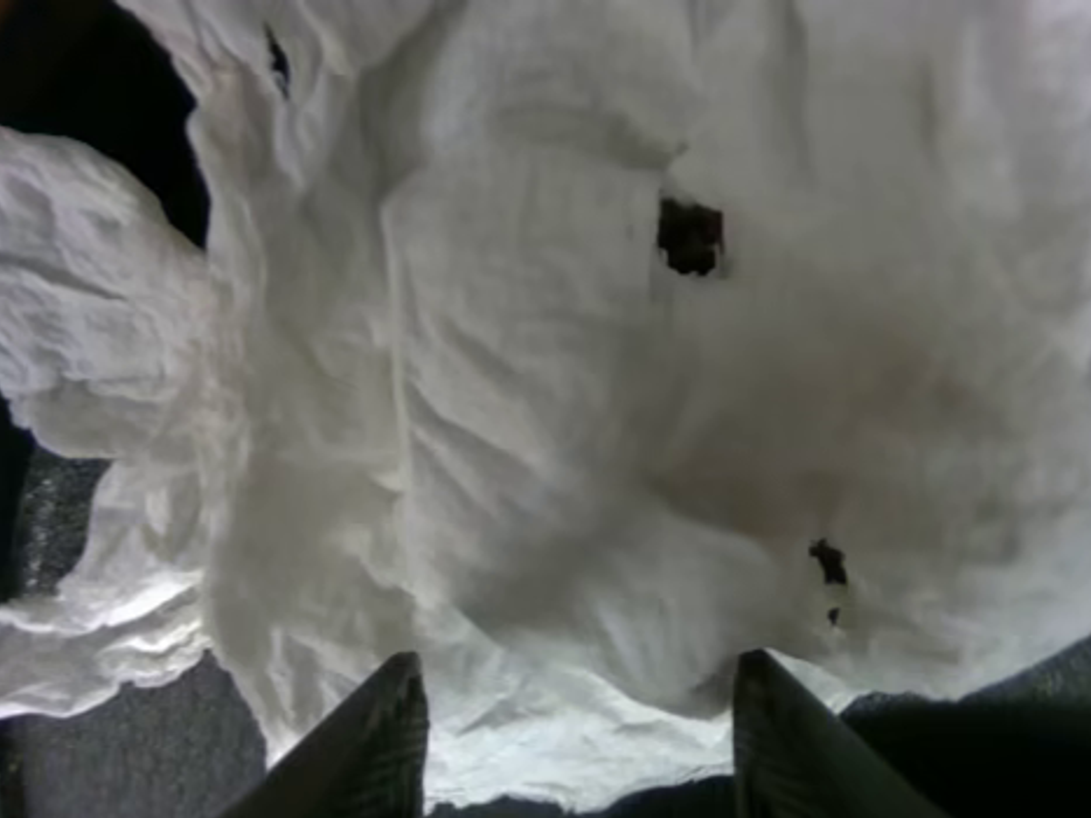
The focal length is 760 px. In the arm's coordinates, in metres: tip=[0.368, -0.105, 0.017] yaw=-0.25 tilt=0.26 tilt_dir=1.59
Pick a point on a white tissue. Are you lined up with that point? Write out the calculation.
White tissue: pixel (494, 447)
Spot straight below the gripper: (582, 666)
Gap right in the image: about -0.012 m
Gap up in the image: about 0.029 m
Image right, in the arm's axes = (cos(yaw), sin(yaw)) = (cos(-0.25), sin(-0.25)) = (0.969, -0.247)
Image up, in the arm's axes = (-sin(yaw), cos(yaw)) = (0.247, 0.969)
Move = gap right * image right + gap up * image up = -0.012 * (0.969, -0.247) + 0.029 * (0.247, 0.969) = (-0.004, 0.031) m
Target = tip + move = (0.368, -0.105) + (-0.004, 0.031) = (0.364, -0.074) m
Distance to move = sqrt((-0.004)^2 + 0.031^2) = 0.031 m
Lined up (within 0.02 m)? 0.031 >= 0.02, so no
